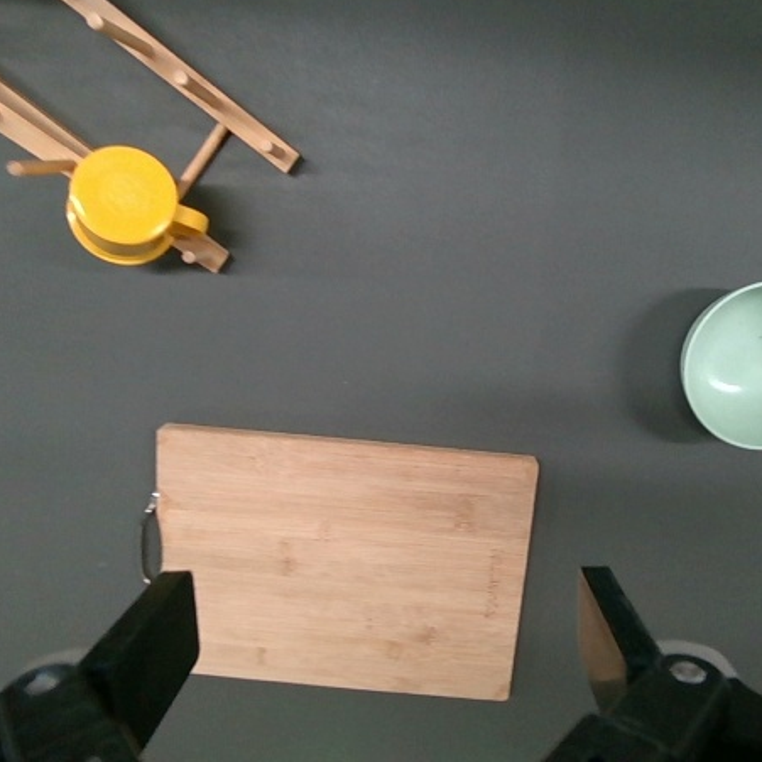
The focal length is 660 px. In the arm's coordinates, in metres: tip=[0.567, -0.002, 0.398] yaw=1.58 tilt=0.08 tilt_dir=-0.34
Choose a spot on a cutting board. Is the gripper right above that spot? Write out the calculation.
Cutting board: pixel (342, 560)
Where the gripper would land: (431, 360)
Offset right in the image ≈ -0.084 m
Offset up in the image ≈ -0.176 m
Image right, in the arm's axes = (cos(yaw), sin(yaw)) = (cos(1.58), sin(1.58)) = (-0.009, 1.000)
Image up, in the arm's axes = (-sin(yaw), cos(yaw)) = (-1.000, -0.009)
Move = offset right × image right + offset up × image up = -0.084 × (-0.009, 1.000) + (-0.176) × (-1.000, -0.009) = (0.177, -0.082) m
Goal = tip + move = (0.567, -0.002) + (0.177, -0.082) = (0.744, -0.084) m
Length of the move = √(0.177² + (-0.082)²) = 0.195 m
Lined up (within 0.02 m)? 0.195 ≥ 0.02, so no
